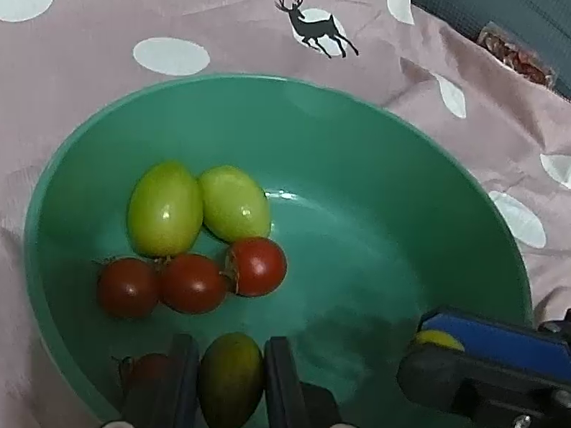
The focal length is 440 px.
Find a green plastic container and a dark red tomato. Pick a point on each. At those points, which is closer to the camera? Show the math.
Green plastic container: pixel (384, 228), depth ≈ 25.5 cm
Dark red tomato: pixel (256, 264), depth ≈ 21.5 cm
Comparison: 21.5 < 25.5
Closer to the camera: dark red tomato
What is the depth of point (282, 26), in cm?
46.5
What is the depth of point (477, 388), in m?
0.099
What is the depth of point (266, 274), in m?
0.217
